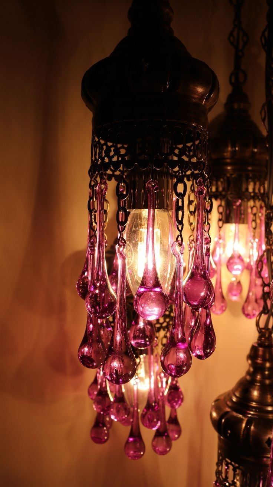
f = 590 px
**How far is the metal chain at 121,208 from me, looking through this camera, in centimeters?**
about 40.9 cm

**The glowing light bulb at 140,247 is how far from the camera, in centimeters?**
about 45.0 cm

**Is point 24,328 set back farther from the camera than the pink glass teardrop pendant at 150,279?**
yes

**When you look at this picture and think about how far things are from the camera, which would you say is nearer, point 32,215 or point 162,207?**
point 162,207

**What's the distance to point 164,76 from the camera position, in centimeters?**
about 39.8 cm

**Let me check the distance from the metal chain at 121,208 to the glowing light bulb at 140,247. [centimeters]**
about 5.1 cm

